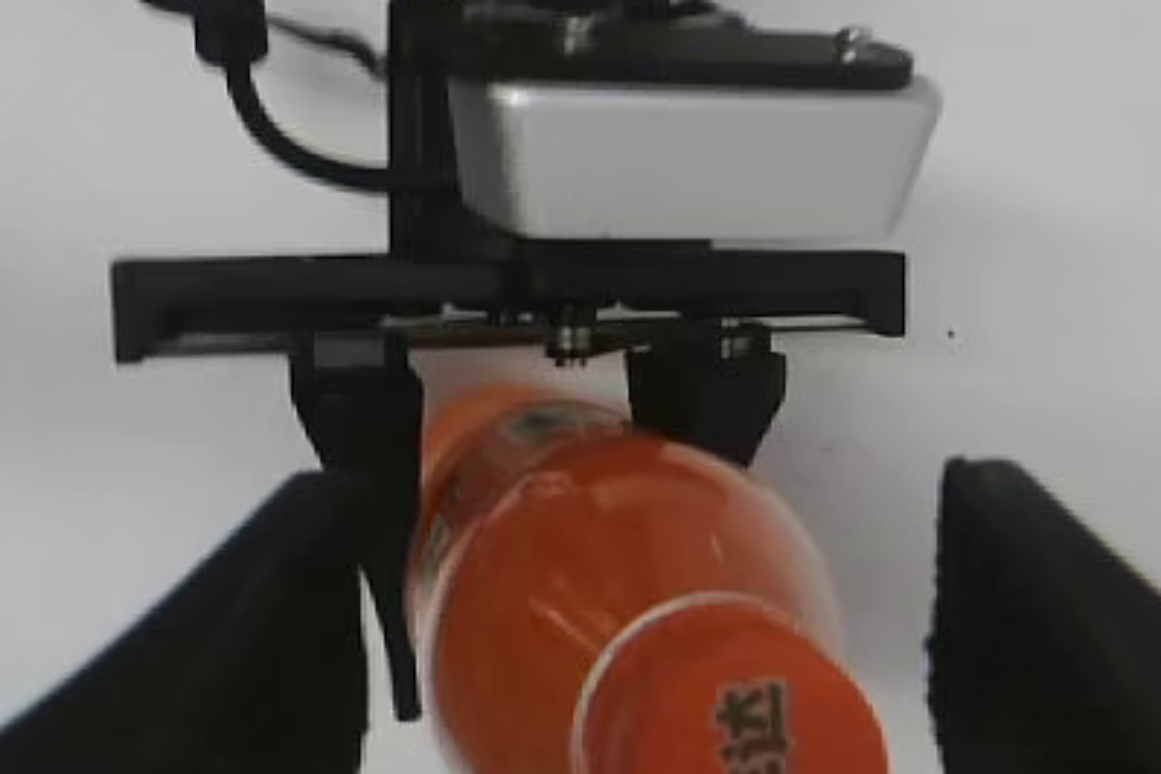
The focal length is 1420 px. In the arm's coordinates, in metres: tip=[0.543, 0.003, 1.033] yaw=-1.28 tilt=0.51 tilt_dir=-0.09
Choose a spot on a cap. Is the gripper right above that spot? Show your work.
Cap: pixel (740, 763)
Going straight down, the gripper lands at: (530, 481)
Gap right in the image ≈ 0.013 m
Gap up in the image ≈ -0.023 m
Image right, in the arm's axes = (cos(yaw), sin(yaw)) = (cos(-1.28), sin(-1.28)) = (0.287, -0.958)
Image up, in the arm's axes = (-sin(yaw), cos(yaw)) = (0.958, 0.287)
Move = gap right × image right + gap up × image up = 0.013 × (0.287, -0.958) + (-0.023) × (0.958, 0.287) = (-0.018, -0.019) m
Goal = tip + move = (0.543, 0.003) + (-0.018, -0.019) = (0.525, -0.016) m
Distance to move = √((-0.018)² + (-0.019)²) = 0.026 m
Lined up (within 0.02 m)? 0.026 ≥ 0.02, so no
